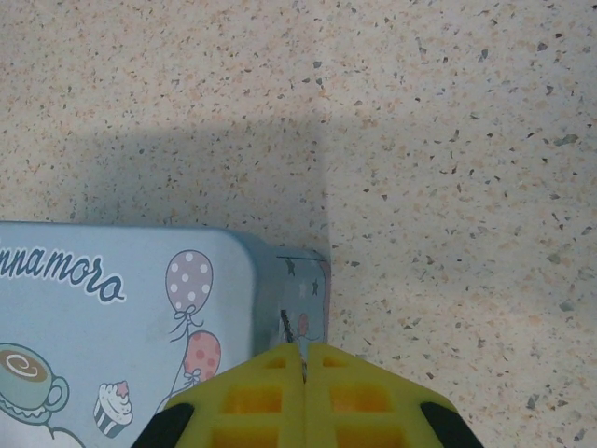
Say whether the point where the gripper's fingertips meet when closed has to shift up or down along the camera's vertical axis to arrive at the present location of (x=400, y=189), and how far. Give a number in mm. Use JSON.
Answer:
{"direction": "up", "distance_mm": 51}

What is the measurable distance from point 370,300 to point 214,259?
0.271 feet

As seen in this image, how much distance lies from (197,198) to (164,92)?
0.220 ft

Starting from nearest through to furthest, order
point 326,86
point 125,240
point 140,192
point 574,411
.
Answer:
point 125,240, point 574,411, point 326,86, point 140,192

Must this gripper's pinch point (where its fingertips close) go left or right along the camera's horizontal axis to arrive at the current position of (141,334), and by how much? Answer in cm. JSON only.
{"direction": "left", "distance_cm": 4.4}

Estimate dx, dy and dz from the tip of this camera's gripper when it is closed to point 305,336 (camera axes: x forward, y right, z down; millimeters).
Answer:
(34, 1, 3)

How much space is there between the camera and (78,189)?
22.3 cm

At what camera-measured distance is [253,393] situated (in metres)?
0.073

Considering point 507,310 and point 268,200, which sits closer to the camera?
point 507,310

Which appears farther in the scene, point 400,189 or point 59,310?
point 400,189

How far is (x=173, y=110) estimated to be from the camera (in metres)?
0.202

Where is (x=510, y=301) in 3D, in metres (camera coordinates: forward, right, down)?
(0.136, 0.079, 0.028)

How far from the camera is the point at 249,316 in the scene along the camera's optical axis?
89 millimetres

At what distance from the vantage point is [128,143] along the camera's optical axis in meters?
0.212

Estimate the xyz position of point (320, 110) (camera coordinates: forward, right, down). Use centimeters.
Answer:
(17.1, 1.0, -5.5)

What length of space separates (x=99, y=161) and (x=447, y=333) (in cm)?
21.1

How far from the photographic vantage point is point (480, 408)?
0.444 ft

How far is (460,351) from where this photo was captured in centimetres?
14.0

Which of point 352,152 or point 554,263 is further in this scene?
point 352,152

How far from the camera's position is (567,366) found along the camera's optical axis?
12.7cm

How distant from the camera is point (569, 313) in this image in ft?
0.422

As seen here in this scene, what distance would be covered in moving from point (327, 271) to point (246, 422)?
0.097m

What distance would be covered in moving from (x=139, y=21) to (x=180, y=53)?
0.042 m

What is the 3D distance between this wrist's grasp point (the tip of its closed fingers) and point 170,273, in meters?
0.042

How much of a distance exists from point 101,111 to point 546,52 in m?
0.233

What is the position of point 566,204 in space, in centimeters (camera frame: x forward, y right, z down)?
(13.2, 9.8, -0.8)

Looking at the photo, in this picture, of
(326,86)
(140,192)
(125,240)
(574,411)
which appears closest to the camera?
(125,240)
